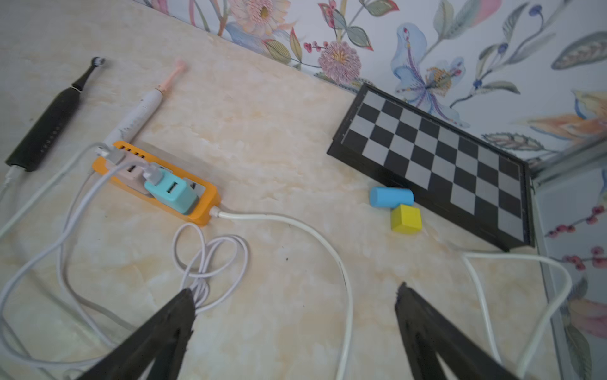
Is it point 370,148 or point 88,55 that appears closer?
point 370,148

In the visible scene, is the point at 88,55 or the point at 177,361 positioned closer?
the point at 177,361

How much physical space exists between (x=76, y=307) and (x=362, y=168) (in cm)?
39.8

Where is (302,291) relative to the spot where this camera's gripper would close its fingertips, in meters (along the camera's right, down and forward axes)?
(0.007, 0.077, 0.173)

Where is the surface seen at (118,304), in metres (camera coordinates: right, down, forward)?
(-0.196, 0.125, 0.234)

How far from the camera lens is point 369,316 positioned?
0.266 m

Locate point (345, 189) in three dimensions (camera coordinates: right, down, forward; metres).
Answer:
(0.079, 0.011, 0.345)

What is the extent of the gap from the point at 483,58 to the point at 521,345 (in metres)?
0.398

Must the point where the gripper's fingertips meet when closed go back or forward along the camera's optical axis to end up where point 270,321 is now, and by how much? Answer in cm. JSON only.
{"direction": "forward", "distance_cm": 15.3}

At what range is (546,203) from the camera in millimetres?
423

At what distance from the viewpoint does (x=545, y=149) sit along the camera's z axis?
42.3 centimetres

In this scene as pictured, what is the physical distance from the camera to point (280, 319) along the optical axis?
0.823ft

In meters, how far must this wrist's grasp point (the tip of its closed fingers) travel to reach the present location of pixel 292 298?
0.187

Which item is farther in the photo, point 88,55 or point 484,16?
point 88,55

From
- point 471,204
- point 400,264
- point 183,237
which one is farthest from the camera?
point 471,204

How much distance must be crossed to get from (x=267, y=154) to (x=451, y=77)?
0.364 m

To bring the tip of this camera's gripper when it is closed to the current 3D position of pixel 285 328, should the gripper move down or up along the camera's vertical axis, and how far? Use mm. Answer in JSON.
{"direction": "down", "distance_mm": 108}

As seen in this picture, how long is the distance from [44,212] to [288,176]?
1.030 feet

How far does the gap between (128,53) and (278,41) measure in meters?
0.295

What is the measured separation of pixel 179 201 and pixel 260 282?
5.19 inches

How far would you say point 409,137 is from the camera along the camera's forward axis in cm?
37.2

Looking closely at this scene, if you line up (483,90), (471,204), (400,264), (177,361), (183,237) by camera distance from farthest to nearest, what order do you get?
1. (483,90)
2. (471,204)
3. (400,264)
4. (183,237)
5. (177,361)

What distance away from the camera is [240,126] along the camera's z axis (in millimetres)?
367

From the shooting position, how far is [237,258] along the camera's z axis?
27.4 cm

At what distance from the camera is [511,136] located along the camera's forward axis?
0.429m

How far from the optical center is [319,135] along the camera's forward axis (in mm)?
388

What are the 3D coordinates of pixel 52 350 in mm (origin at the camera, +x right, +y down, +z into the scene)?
(-242, 156, 210)
